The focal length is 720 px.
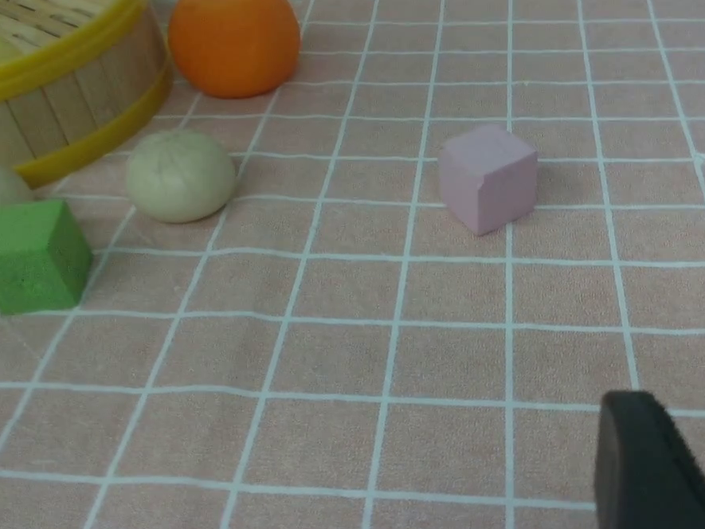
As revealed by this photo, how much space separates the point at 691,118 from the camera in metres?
0.404

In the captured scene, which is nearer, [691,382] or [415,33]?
[691,382]

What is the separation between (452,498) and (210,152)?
0.214 m

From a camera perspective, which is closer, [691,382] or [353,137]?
[691,382]

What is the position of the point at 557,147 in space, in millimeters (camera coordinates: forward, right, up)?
(398, 114, 65)

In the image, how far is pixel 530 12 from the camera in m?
0.518

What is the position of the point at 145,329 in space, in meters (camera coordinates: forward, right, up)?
(0.332, -0.092, -0.029)

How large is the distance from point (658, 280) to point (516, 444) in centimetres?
10.9

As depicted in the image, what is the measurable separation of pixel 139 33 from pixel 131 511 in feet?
0.962

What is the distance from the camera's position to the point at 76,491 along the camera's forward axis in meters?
0.275

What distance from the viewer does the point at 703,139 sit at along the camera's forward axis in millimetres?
388

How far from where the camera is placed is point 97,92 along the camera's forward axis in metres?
0.420

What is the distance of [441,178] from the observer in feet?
1.185

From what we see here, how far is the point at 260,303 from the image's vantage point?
1.100ft

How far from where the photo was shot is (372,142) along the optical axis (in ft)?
1.381

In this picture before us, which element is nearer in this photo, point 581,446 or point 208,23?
point 581,446

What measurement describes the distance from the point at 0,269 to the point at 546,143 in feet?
0.925

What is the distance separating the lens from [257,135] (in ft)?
1.438

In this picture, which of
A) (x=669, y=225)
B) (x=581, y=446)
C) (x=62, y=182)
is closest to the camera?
(x=581, y=446)

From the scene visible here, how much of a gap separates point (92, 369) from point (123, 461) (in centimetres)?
5.3

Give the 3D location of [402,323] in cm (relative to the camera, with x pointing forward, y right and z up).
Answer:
(31.6, 2.2, -2.6)

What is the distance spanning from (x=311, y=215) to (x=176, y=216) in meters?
0.068

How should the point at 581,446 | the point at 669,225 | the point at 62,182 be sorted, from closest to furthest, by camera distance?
the point at 581,446 → the point at 669,225 → the point at 62,182
